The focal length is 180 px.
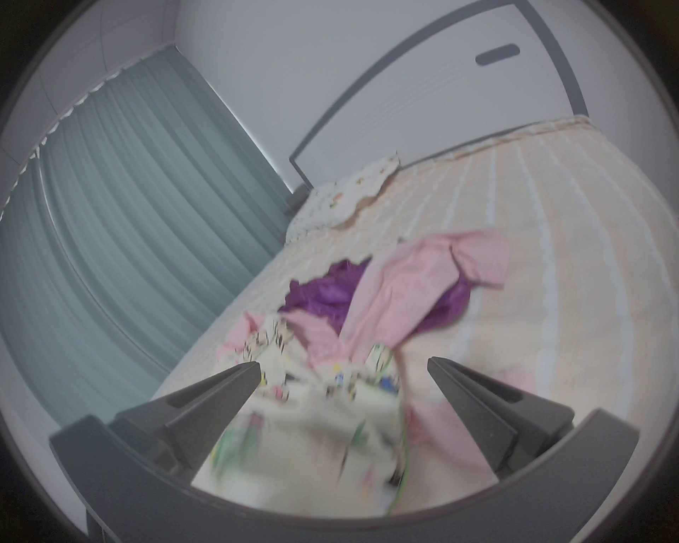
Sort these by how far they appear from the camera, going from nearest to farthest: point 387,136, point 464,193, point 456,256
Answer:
point 456,256
point 464,193
point 387,136

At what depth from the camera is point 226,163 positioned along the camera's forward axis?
1175mm

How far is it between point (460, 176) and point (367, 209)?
1.030 feet

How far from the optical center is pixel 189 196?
1031mm

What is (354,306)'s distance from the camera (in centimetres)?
18.3

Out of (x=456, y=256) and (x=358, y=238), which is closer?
(x=456, y=256)

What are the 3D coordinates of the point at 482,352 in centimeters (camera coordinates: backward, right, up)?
(-12.2, 12.1, -6.8)

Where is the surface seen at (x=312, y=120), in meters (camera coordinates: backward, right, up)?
(-0.823, -0.143, 0.830)

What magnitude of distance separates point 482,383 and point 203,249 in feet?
4.903

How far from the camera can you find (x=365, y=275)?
0.186 m

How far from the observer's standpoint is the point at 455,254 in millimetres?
170

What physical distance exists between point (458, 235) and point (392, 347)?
0.139 metres

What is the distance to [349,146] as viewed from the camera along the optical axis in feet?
2.667

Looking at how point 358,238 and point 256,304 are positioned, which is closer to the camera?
point 358,238

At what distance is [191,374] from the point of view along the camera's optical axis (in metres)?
0.490

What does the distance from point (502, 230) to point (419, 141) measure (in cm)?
62.8

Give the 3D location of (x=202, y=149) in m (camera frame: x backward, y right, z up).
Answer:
(-1.040, -1.058, 0.949)

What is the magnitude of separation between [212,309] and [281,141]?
50.96 inches

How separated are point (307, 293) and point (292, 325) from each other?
0.169 ft

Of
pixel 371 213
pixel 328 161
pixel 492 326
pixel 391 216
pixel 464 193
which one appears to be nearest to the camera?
pixel 492 326

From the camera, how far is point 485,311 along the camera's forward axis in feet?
0.474

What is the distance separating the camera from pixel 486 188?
0.929 feet
